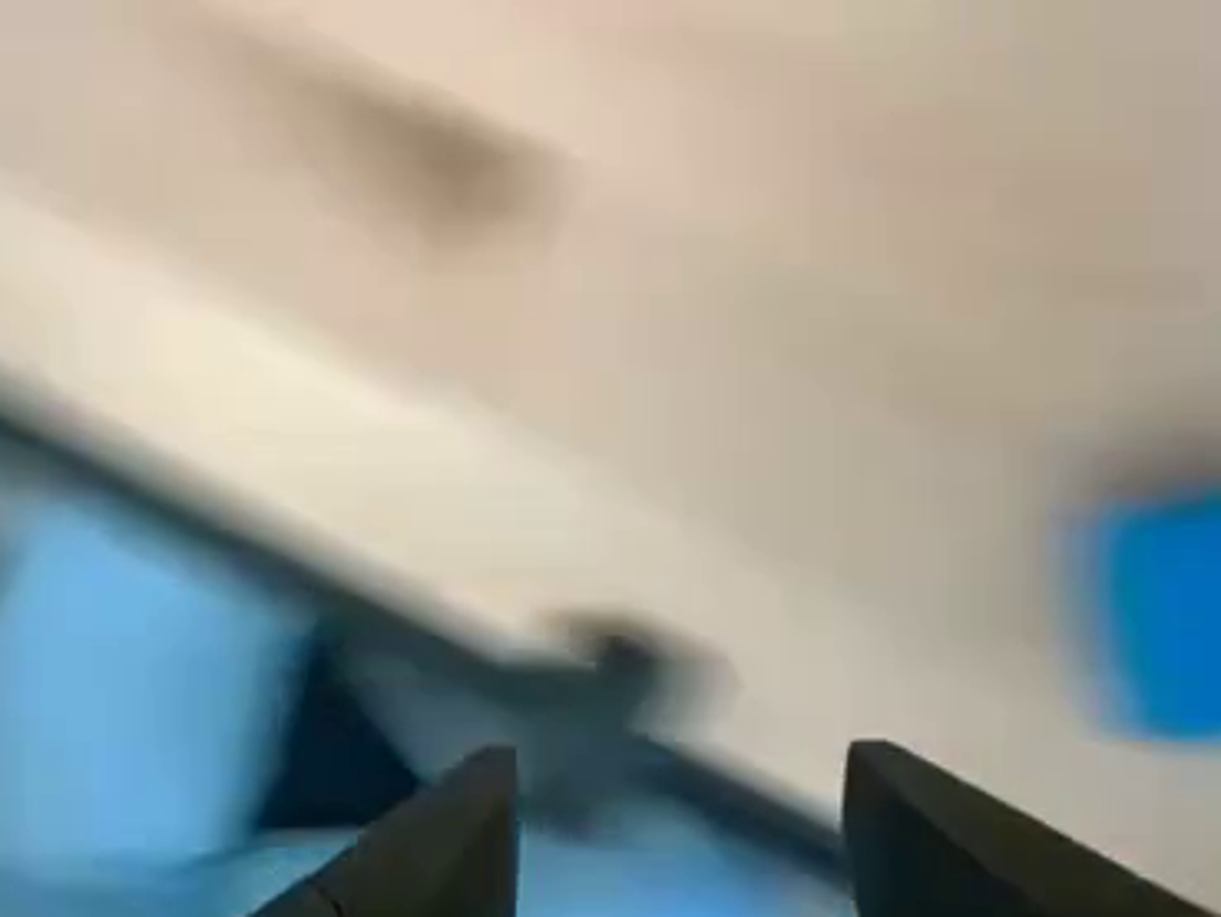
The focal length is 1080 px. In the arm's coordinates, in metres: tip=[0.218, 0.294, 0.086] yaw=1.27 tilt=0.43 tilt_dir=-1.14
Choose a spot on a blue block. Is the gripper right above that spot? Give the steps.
Blue block: at (1219, 610)
Spot straight below the gripper: (815, 407)
Gap right in the image ≈ 0.062 m
Gap up in the image ≈ -0.010 m
Image right, in the arm's axes = (cos(yaw), sin(yaw)) = (cos(1.27), sin(1.27)) = (0.296, 0.955)
Image up, in the arm's axes = (-sin(yaw), cos(yaw)) = (-0.955, 0.296)
Move = gap right × image right + gap up × image up = 0.062 × (0.296, 0.955) + (-0.010) × (-0.955, 0.296) = (0.028, 0.056) m
New position = tip + move = (0.218, 0.294) + (0.028, 0.056) = (0.246, 0.350) m
Length of the move = √(0.028² + 0.056²) = 0.063 m
Lined up (within 0.02 m)? 0.063 ≥ 0.02, so no
